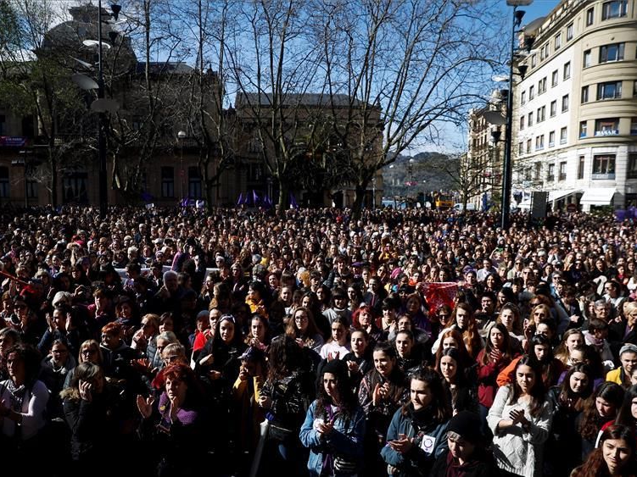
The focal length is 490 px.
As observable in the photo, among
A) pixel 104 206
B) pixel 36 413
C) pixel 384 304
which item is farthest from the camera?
pixel 104 206

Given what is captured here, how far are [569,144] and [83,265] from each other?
44.0 metres

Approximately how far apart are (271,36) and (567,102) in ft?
107

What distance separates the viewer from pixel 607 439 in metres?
2.82

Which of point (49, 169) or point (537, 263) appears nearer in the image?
point (537, 263)

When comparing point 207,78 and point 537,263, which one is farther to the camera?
point 207,78

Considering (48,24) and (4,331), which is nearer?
(4,331)

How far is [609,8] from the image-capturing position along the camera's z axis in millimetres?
39330

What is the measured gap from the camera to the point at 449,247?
42.9 feet

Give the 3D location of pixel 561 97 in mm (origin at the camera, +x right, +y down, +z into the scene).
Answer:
(22060, -12814, 44771)

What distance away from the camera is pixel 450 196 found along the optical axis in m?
66.7

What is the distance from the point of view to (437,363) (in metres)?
4.41

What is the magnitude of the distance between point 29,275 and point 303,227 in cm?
1081

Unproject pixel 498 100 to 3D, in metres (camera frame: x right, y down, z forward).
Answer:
(6.10, -4.69, 16.65)

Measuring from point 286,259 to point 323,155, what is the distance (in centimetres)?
1834

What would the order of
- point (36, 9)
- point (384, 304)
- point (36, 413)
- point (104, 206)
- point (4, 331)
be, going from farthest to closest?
point (36, 9) → point (104, 206) → point (384, 304) → point (4, 331) → point (36, 413)

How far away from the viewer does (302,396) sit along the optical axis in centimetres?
381

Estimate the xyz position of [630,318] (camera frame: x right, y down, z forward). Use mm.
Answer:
(3689, 944, 5839)

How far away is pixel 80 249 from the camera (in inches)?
414

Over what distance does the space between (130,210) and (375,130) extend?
12634 mm

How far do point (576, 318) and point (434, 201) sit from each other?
57.9 m

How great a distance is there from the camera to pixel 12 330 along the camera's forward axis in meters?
4.45

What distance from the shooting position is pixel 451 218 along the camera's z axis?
24.8 m
